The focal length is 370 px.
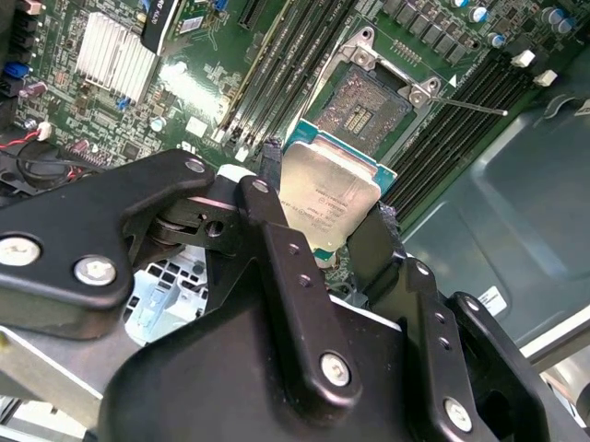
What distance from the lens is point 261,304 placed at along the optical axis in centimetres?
7.5

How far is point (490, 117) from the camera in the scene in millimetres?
250

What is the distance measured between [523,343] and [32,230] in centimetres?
18.7

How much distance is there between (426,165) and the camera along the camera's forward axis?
0.27 meters

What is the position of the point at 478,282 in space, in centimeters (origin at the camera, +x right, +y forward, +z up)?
(10.9, 21.3, -3.7)

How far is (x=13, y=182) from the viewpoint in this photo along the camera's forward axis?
0.926 ft

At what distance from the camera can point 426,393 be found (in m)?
0.07

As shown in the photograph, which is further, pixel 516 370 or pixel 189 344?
pixel 516 370

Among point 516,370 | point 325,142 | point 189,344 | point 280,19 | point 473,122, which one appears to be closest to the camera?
point 189,344

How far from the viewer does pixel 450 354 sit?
0.08 m

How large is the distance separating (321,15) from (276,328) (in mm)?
213

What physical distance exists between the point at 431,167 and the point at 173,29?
195 mm

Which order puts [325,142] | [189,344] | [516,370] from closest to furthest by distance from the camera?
[189,344]
[516,370]
[325,142]

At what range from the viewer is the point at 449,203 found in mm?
274

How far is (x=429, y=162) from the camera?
27.1 cm

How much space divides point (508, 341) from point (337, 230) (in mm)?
74

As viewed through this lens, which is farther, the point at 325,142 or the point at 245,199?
the point at 325,142

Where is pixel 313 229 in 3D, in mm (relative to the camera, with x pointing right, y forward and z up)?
(9, 156, -4)

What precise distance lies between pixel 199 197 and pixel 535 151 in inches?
8.77

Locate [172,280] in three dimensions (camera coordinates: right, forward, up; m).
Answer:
(-0.109, 0.331, -0.055)

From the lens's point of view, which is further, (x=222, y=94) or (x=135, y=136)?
(x=135, y=136)

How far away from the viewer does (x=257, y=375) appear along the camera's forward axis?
0.201ft

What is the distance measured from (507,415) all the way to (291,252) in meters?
0.07
